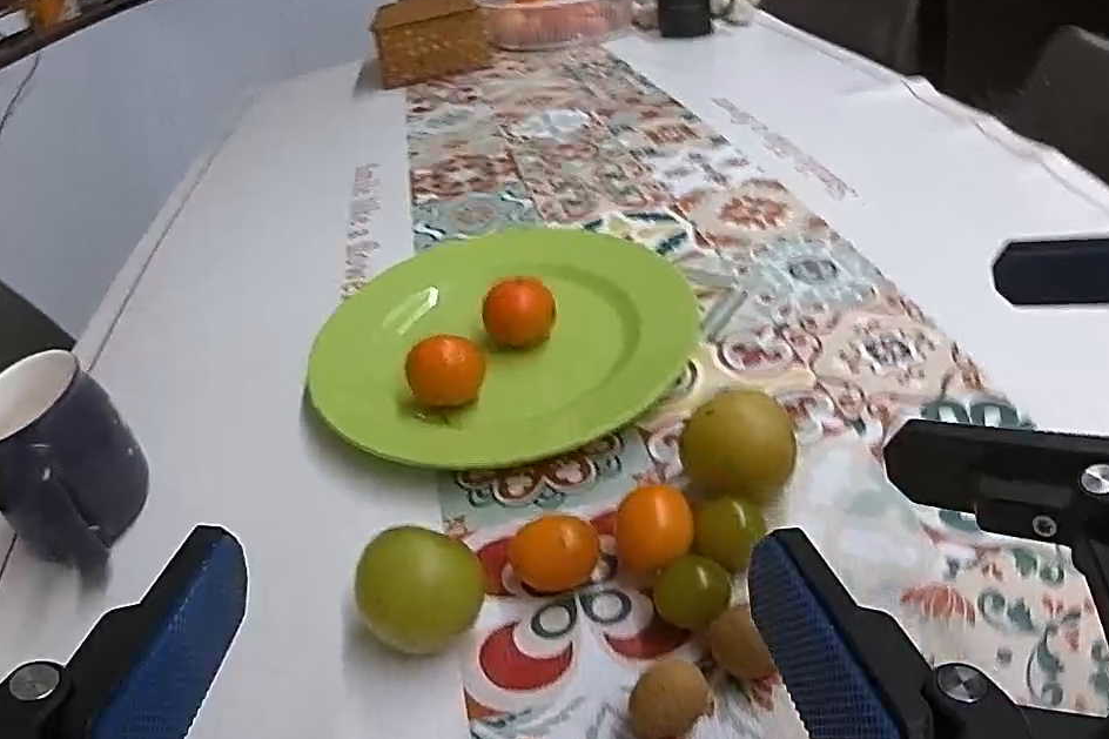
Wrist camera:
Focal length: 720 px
**Question:** If the photo is trimmed a little at a time from the top, which of the dark blue mug or the green apple gets cut off first?
**Answer:** the dark blue mug

**Question:** If the camera had to dodge the dark blue mug, which way should it dodge, left or right?
**Answer:** right

**Question:** Held up as a printed transparency and seen from its reverse side, which side of the green apple would the dark blue mug be on, left or right?
**Answer:** right

